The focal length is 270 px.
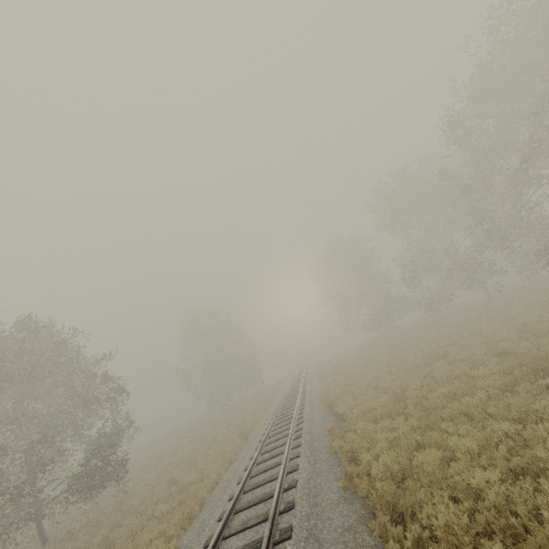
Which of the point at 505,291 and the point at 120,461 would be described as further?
the point at 505,291

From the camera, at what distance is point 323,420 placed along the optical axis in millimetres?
13523

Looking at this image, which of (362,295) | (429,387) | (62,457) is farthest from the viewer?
(362,295)

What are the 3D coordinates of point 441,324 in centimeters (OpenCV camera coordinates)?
(1571, 472, 2584)

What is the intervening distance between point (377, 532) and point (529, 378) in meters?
7.45

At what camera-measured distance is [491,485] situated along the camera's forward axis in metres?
5.21

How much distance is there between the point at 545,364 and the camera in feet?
28.6

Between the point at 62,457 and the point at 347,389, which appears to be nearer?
the point at 62,457

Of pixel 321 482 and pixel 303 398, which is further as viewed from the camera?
pixel 303 398

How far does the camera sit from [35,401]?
1677 cm

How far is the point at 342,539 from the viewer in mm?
5328

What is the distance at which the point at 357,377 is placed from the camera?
20.2 meters

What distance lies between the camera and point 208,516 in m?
8.88

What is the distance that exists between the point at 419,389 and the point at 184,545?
10648 millimetres

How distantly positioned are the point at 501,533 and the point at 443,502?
123 centimetres

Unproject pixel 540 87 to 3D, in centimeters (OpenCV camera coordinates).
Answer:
(1910, -1338, 1969)

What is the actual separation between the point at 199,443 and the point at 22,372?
44.9 ft

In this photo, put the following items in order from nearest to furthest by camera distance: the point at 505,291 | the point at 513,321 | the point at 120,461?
the point at 120,461 < the point at 513,321 < the point at 505,291

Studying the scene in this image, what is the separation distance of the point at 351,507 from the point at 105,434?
17.3m

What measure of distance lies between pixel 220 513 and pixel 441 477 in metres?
6.49

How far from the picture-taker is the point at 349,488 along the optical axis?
22.9 ft
